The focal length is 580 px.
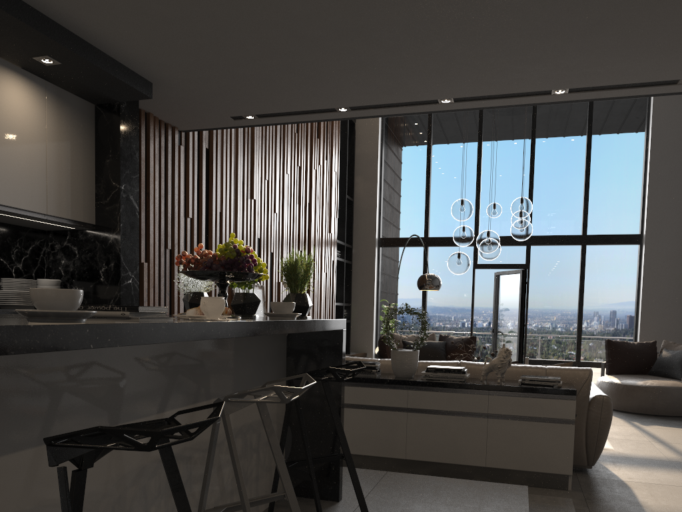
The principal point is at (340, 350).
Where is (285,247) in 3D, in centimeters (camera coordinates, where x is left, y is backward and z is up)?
(67, -701, 125)

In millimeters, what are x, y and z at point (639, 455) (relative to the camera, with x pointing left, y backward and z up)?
(-2600, -5074, -910)

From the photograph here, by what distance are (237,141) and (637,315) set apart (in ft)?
22.6

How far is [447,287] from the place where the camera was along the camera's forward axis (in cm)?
1021

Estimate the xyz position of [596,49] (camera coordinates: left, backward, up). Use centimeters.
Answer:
(-139, -318, 164)

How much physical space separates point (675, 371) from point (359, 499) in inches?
257

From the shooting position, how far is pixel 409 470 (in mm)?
4326

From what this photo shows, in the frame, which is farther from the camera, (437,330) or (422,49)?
(437,330)

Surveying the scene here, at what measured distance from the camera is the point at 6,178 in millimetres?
3301

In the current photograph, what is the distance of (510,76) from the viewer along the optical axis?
3565 millimetres

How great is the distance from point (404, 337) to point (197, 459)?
22.5 feet

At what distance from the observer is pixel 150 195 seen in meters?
4.43

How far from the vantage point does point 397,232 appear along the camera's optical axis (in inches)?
410

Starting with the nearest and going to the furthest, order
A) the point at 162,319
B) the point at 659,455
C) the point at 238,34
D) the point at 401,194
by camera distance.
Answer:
the point at 162,319 < the point at 238,34 < the point at 659,455 < the point at 401,194

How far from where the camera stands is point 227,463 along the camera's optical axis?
7.82ft

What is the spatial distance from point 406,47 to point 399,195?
729 cm

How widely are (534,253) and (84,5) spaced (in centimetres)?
825

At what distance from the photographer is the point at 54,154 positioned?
3624 mm

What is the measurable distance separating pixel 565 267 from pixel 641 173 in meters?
1.82

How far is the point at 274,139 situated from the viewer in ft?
21.5

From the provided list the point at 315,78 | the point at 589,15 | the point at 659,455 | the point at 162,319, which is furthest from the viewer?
the point at 659,455

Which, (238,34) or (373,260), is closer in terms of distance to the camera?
(238,34)

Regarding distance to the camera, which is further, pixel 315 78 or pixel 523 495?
pixel 315 78
